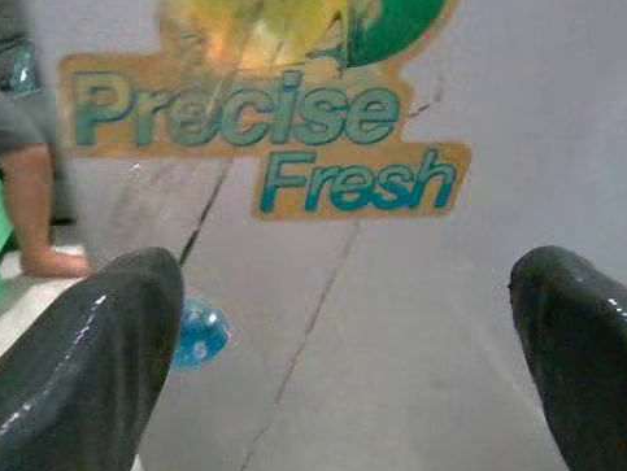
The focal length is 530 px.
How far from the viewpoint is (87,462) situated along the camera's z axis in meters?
0.065

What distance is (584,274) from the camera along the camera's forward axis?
0.272 feet

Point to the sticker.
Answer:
[279,130]

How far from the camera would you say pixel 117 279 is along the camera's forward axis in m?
0.079

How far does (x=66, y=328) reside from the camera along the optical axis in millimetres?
67

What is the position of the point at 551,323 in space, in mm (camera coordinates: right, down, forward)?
(39, 14, 87)

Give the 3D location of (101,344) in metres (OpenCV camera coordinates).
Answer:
(-0.027, 0.014, 0.068)

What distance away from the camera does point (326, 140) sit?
254mm

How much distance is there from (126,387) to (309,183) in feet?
0.651

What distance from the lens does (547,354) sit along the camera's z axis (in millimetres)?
90

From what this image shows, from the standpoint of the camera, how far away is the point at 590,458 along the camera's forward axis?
3.09 inches

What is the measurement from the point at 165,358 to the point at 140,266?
0.061ft

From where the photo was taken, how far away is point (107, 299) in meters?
0.073

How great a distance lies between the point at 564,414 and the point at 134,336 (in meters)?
0.068

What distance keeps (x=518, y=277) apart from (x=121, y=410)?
2.84 inches

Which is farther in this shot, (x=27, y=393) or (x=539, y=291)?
(x=539, y=291)

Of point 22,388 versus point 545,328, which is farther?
point 545,328
